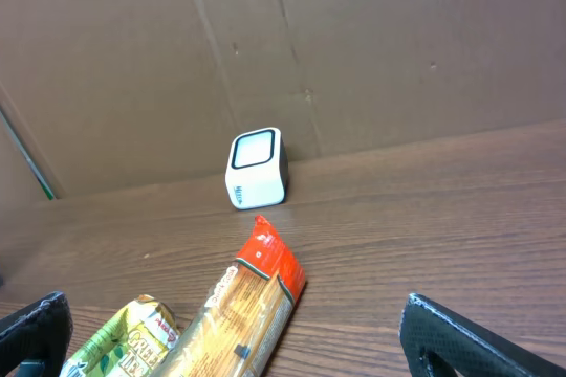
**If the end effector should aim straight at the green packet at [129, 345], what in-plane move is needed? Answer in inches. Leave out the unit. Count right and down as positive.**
(-3.9, +7.6)

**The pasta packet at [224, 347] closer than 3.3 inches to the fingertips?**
no

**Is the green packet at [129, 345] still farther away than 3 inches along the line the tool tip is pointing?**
yes

